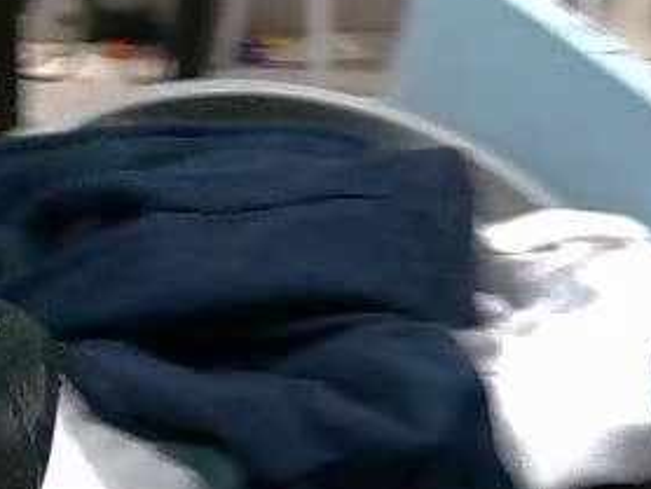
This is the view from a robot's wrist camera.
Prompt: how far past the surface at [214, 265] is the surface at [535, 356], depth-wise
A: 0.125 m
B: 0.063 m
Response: B

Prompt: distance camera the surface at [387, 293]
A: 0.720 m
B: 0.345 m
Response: B

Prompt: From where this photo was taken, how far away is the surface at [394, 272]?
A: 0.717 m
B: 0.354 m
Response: B

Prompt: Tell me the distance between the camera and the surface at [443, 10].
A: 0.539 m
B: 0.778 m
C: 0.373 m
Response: A

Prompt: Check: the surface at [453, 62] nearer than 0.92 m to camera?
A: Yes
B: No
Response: A

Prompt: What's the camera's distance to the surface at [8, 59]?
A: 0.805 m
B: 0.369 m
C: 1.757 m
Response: A

